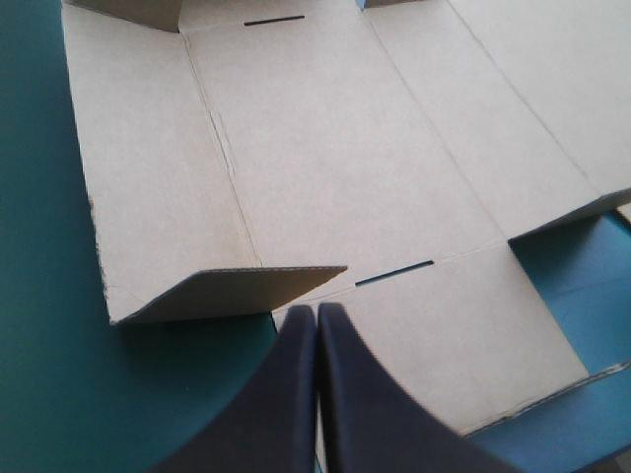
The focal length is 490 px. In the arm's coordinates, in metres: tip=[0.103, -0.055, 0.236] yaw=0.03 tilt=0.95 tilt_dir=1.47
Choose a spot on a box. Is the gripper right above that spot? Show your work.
Box: at (335, 159)
Spot straight below the gripper: (262, 447)
Gap right in the picture ≈ 0.051 m
Gap up in the picture ≈ 0.204 m
Picture right, in the arm's axes = (cos(yaw), sin(yaw)) = (cos(0.03), sin(0.03)) = (1.000, 0.030)
Picture up, in the arm's axes = (-sin(yaw), cos(yaw)) = (-0.030, 1.000)
Move = gap right * picture right + gap up * picture up = 0.051 * (1.000, 0.030) + 0.204 * (-0.030, 1.000) = (0.045, 0.206) m
New position = tip + move = (0.103, -0.055) + (0.045, 0.206) = (0.148, 0.151) m
Distance to move = sqrt(0.045^2 + 0.206^2) = 0.211 m
Lined up (within 0.02 m)? 0.211 >= 0.02, so no
